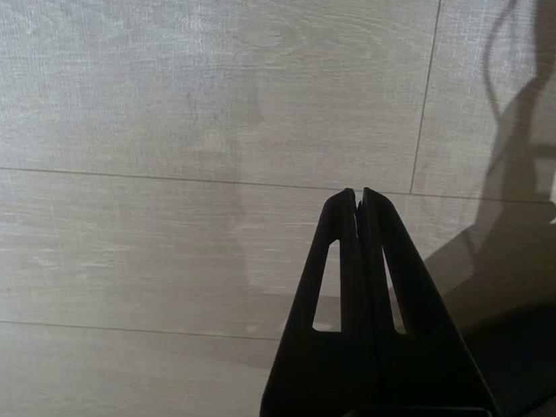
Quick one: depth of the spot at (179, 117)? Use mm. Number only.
438

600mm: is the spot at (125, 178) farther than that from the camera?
No.

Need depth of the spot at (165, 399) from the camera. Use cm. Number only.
59.1

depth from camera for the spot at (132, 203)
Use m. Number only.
0.481

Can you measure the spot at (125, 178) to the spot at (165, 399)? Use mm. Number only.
310

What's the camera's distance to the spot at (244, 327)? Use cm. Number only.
52.8

